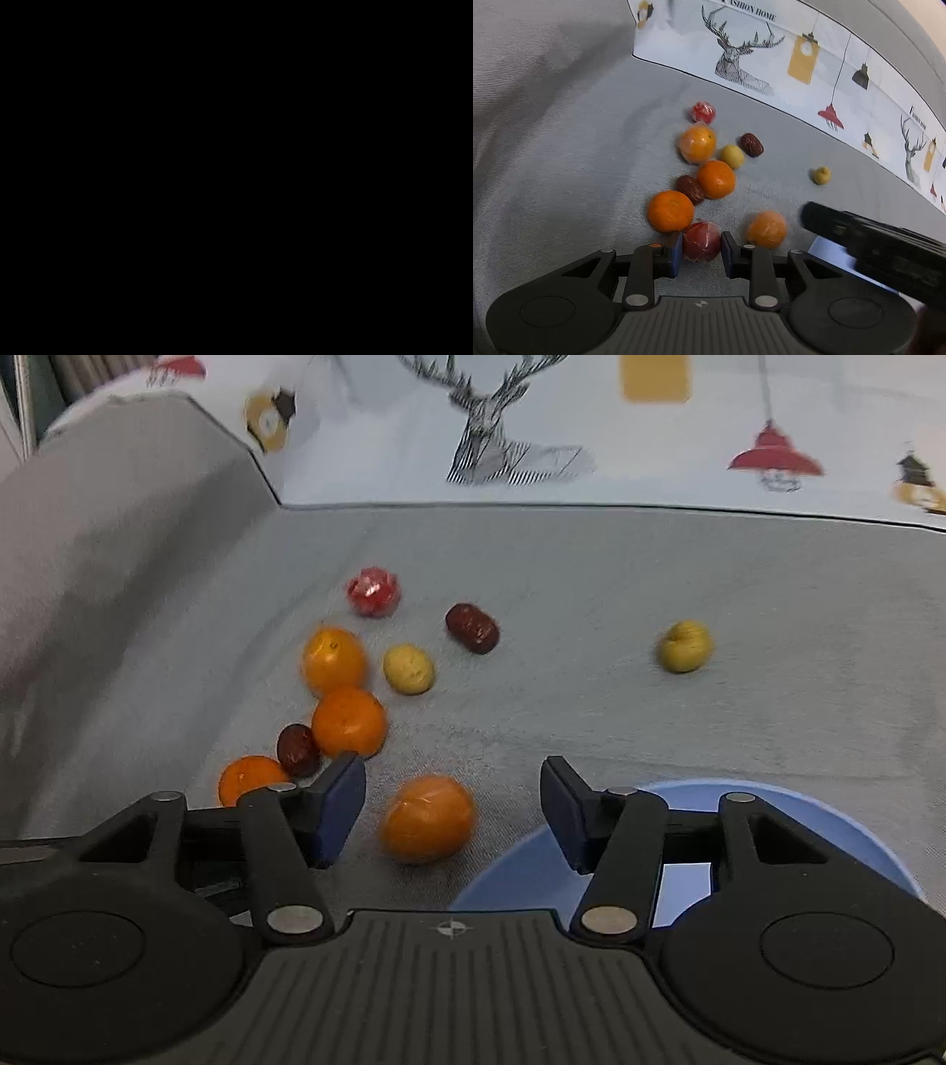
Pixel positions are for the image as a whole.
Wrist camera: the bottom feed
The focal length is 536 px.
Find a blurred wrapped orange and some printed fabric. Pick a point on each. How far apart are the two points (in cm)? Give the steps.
Blurred wrapped orange: at (428, 820), depth ≈ 20.4 cm
Printed fabric: at (709, 398), depth ≈ 37.9 cm
Gap across the image ≈ 35.3 cm
Depth gap = 37.9 - 20.4 = 17.5 cm
Straight-line distance = √(gap across the image² + depth gap²) = √(35.3² + 17.5²) = 39.4 cm
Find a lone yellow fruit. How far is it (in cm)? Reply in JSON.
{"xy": [685, 647], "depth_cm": 25.0}
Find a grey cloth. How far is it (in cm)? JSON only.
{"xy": [672, 591], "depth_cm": 29.8}
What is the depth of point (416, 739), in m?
0.266
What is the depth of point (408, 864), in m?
0.217
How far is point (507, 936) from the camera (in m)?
0.055
